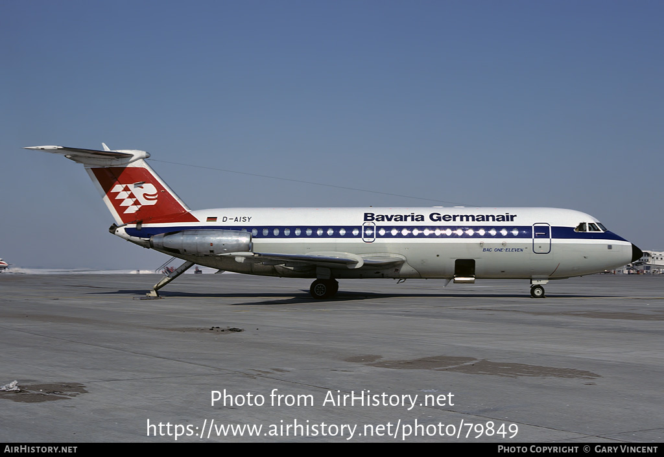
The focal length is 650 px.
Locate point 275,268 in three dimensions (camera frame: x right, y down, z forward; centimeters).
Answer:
(-265, 187, 3045)

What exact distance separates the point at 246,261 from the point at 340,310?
565 centimetres

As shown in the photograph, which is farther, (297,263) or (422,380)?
(297,263)

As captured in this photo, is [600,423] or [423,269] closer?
[600,423]

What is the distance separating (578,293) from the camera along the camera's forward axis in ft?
122

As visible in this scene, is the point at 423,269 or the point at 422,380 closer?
the point at 422,380

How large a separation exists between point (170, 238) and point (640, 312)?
64.5 feet

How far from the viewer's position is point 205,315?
2183 cm

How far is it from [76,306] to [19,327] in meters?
8.30

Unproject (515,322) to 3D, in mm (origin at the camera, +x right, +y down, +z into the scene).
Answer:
(5476, 2801, 19453)

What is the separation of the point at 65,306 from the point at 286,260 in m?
8.97

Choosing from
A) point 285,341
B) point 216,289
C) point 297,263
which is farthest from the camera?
point 216,289

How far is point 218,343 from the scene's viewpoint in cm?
1438

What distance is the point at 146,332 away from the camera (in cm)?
1652

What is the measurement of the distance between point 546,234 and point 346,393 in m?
23.0

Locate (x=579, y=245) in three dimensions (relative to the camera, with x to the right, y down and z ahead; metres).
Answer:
(11.25, 0.77, 29.69)

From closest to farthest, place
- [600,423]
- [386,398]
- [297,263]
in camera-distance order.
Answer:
1. [600,423]
2. [386,398]
3. [297,263]

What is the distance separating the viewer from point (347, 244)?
99.5ft

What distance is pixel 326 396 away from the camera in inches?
345

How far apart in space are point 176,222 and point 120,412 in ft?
80.2

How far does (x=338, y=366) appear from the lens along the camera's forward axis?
11305 mm

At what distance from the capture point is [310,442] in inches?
264

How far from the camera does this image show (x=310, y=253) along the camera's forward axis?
30.5 meters
